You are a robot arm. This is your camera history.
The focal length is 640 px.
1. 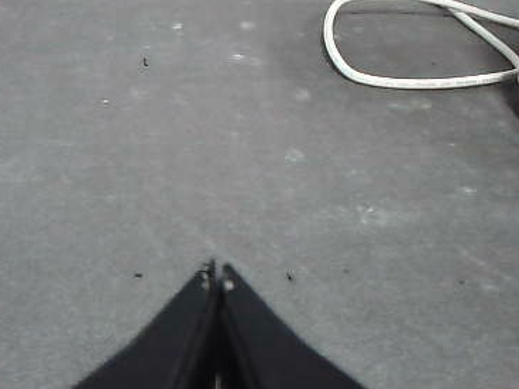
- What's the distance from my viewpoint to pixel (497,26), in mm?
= 608
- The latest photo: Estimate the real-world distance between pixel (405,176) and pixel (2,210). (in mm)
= 233
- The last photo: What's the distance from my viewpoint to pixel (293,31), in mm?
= 573
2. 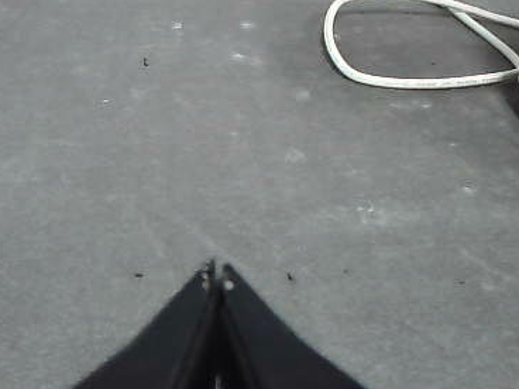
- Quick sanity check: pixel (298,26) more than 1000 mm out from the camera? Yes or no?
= no
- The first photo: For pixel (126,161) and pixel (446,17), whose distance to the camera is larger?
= pixel (446,17)
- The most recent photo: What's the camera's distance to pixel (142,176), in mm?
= 373
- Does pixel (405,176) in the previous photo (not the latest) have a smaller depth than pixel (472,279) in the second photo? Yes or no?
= no
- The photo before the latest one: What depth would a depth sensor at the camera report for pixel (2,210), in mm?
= 338
